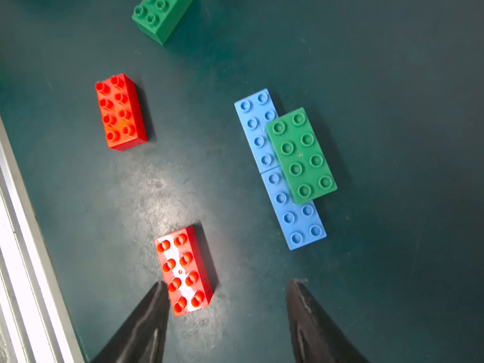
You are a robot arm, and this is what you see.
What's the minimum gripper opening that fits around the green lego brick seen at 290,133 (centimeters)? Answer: 3.3 cm
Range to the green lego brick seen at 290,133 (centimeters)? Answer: 17.3 cm
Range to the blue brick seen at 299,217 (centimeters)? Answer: 17.9 cm
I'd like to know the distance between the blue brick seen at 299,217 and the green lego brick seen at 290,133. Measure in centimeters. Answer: 6.5 cm
